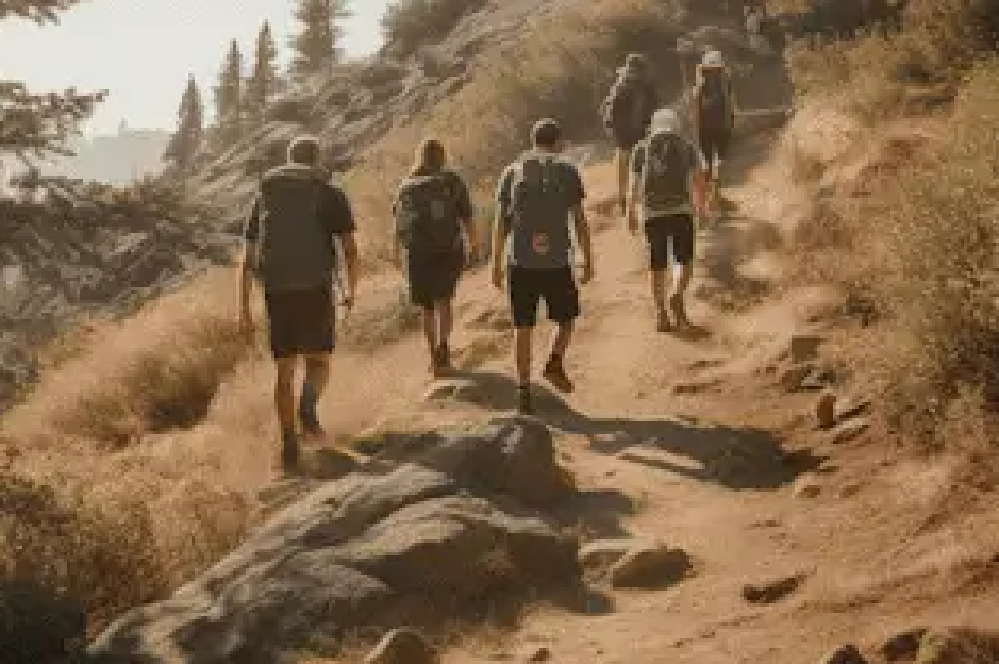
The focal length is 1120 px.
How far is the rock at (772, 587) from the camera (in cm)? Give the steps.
Edges: (740, 593), (803, 580)
Actual span ≈ 33.3 cm
Span in pixels = √((803 - 740)² + (593 - 580)²) = 64 px
Depth = focal length × actual span / span in pixels = 1120 × 33.3 / 64 = 582.8 cm
